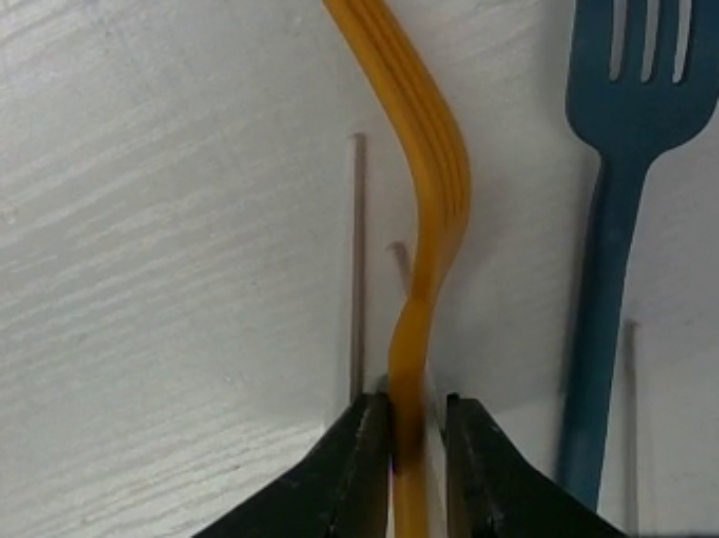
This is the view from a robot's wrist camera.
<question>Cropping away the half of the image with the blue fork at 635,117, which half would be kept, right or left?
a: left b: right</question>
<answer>a</answer>
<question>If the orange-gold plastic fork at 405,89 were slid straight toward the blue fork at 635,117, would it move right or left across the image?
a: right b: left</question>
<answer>a</answer>
